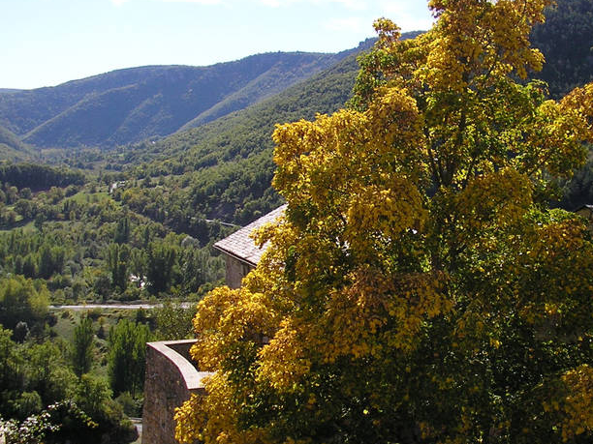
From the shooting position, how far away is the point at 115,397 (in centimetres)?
5637

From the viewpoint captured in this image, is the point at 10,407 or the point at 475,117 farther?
the point at 10,407

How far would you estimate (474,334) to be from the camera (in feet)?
28.9

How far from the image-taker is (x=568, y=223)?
9.60 m

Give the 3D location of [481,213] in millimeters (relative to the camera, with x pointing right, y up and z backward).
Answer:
(2537, 122, -9668)

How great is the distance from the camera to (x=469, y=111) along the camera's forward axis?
9930 mm

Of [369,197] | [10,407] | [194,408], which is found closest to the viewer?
[369,197]

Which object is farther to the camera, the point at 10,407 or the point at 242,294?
the point at 10,407

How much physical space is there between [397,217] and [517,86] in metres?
2.84

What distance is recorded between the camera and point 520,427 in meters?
9.46

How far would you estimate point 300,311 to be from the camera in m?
9.32

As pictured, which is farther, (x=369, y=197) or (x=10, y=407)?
(x=10, y=407)

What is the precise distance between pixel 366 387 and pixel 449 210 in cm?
267

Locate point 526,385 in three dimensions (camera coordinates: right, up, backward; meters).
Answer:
(3.23, -2.30, -9.77)

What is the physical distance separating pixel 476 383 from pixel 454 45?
4.48 metres

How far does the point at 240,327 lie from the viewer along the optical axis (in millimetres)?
10137

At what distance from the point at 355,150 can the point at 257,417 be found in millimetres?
3921

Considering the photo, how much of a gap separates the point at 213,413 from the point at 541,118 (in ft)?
20.7

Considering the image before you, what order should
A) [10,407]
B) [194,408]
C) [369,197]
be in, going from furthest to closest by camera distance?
[10,407], [194,408], [369,197]

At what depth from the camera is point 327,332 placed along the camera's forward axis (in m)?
8.75

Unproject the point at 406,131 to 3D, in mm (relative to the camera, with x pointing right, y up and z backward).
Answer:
(1467, 1213, -9474)

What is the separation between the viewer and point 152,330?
240 ft

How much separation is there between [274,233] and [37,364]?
126ft
